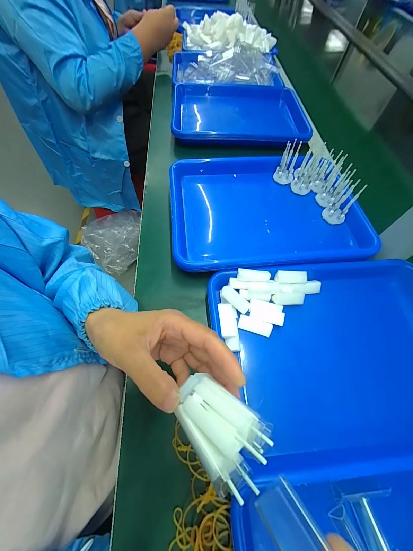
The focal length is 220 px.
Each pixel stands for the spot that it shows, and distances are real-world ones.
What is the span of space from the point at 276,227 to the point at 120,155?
0.725m

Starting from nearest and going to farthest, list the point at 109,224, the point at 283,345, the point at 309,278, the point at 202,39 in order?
the point at 283,345 → the point at 309,278 → the point at 202,39 → the point at 109,224

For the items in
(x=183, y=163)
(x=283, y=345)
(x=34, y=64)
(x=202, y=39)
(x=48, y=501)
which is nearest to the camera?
(x=48, y=501)

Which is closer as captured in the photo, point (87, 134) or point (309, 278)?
point (309, 278)

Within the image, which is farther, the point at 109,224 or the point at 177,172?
the point at 109,224

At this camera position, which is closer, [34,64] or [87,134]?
[34,64]

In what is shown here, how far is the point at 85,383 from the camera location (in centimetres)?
23.0

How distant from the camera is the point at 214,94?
0.617m

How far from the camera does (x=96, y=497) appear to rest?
0.243 meters

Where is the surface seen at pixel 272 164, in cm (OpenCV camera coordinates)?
(13.5, -22.7, 44.4)

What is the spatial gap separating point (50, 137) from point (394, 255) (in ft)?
3.694

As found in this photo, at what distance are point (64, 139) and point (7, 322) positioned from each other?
3.035 ft

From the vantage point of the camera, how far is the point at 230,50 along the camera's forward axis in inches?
26.80

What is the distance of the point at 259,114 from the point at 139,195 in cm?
62.5

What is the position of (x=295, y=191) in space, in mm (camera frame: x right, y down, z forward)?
(175, -166, 431)

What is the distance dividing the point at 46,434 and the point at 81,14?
3.276ft

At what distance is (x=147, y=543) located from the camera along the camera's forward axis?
21.2 centimetres

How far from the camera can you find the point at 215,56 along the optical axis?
71.2 cm

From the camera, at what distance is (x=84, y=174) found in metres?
0.943

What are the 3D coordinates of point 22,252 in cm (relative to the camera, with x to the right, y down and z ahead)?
(-19.8, -2.5, 23.4)

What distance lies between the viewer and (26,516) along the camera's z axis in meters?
0.159

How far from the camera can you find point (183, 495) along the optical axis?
22.9cm

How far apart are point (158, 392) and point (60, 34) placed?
882mm
